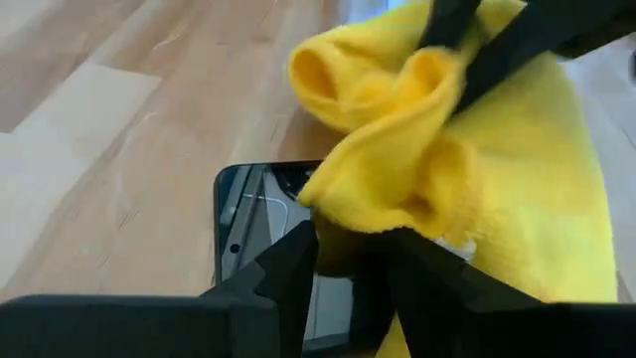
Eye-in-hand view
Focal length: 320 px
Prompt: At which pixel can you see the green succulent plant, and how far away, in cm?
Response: Green succulent plant not visible.

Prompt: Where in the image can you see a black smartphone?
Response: 260,224

